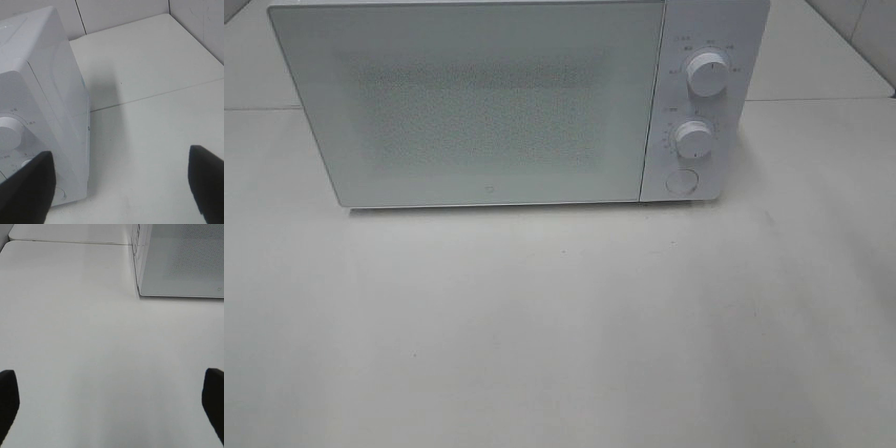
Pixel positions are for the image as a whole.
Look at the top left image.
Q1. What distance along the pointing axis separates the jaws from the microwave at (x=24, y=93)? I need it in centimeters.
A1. About 13.0 cm.

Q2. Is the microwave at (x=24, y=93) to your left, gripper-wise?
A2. Yes

